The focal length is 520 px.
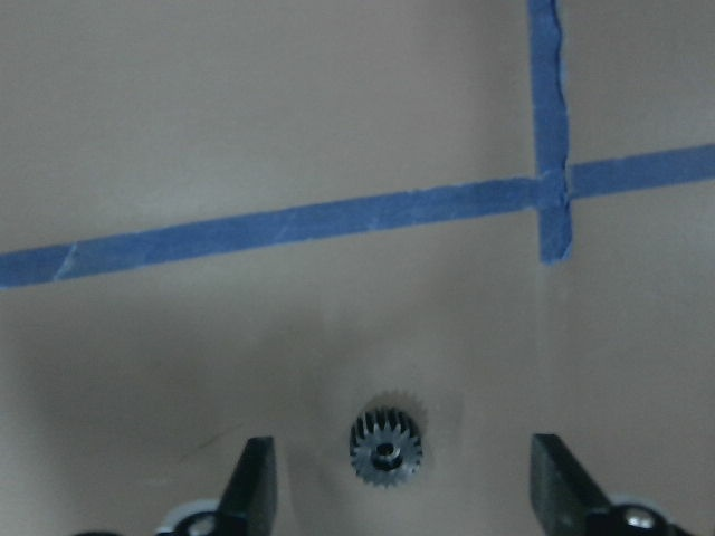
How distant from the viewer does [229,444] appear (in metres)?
0.163

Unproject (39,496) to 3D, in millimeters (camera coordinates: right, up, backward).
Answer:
(-102, -72, -164)

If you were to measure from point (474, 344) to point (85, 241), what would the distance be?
0.118m

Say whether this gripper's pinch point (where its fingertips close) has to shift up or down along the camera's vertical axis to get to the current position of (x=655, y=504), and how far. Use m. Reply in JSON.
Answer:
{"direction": "down", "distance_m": 0.022}

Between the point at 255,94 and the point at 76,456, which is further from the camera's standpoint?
the point at 76,456

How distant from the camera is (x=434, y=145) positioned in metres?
0.145

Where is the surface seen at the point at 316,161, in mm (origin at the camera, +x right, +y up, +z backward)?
(-12, 30, -144)

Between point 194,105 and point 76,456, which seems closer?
point 194,105

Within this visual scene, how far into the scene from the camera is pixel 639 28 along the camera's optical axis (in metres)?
0.140

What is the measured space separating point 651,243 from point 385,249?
7.9cm

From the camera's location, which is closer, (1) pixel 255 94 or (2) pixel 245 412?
(1) pixel 255 94

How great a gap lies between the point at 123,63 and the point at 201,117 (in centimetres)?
2.4

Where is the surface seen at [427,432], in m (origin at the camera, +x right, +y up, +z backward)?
(0.021, -0.052, -0.165)

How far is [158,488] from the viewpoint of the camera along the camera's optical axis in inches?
6.51

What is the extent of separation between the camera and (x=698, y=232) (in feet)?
0.505

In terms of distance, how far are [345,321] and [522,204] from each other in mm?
62

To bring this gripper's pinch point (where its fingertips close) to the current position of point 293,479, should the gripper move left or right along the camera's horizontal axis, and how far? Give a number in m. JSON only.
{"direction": "left", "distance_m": 0.034}

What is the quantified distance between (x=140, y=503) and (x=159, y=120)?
12.0 centimetres

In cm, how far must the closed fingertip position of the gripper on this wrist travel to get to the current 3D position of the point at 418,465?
0.7

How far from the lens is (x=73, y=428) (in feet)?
0.524

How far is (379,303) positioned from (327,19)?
79 mm

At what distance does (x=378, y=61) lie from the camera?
0.139 meters

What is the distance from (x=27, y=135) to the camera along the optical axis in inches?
5.51

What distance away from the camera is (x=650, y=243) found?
0.505 feet

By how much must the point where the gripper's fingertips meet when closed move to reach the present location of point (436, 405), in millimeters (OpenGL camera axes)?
(11, 15, -3)
